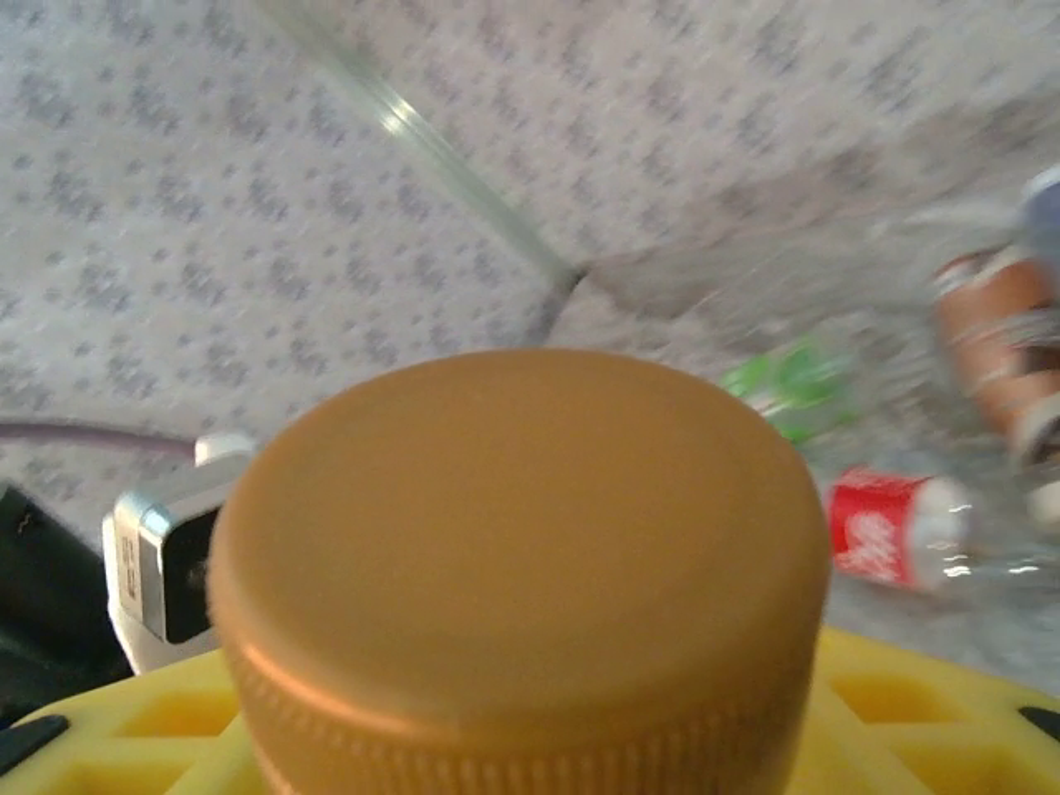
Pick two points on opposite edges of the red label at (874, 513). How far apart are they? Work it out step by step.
Physical size ≈ 5.5 cm
Edges: (868, 576), (879, 474)
Size in pixels = √((879 - 868)² + (576 - 474)²) = 103 px
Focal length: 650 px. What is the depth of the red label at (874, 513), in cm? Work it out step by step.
Distance = focal length · physical size / size in pixels = 650 · 5.5 / 103 = 34.7 cm
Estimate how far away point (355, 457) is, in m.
0.063
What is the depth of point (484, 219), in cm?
85.3
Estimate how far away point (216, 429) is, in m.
0.676
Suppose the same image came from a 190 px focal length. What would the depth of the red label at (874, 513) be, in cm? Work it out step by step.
Distance = focal length · physical size / size in pixels = 190 · 5.5 / 103 = 10.1 cm
